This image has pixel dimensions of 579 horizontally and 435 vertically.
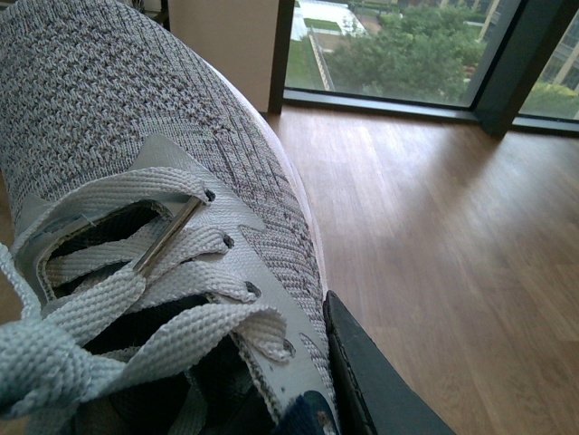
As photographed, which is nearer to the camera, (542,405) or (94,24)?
(94,24)

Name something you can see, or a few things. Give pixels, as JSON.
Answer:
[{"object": "held sneaker", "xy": [136, 163]}]

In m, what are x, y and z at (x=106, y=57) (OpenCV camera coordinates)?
(-0.053, -0.048, 0.104)

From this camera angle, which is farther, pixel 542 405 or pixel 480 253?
pixel 480 253

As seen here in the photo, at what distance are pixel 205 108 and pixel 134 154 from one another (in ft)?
0.083

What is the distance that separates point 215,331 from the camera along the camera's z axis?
0.201 feet

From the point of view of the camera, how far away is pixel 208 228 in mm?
77

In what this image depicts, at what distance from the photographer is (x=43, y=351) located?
0.187 ft

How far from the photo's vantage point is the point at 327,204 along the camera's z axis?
968 millimetres

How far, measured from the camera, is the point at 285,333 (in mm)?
69

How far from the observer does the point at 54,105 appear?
9.9cm

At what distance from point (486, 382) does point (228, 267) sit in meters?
0.737

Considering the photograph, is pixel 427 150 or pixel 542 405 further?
pixel 427 150

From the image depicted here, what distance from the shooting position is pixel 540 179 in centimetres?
129.0

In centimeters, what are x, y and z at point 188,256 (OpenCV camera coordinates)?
(-2.0, 0.7, 7.2)

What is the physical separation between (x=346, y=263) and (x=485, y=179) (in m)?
0.720

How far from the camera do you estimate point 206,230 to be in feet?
0.250

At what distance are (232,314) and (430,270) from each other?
2.778ft
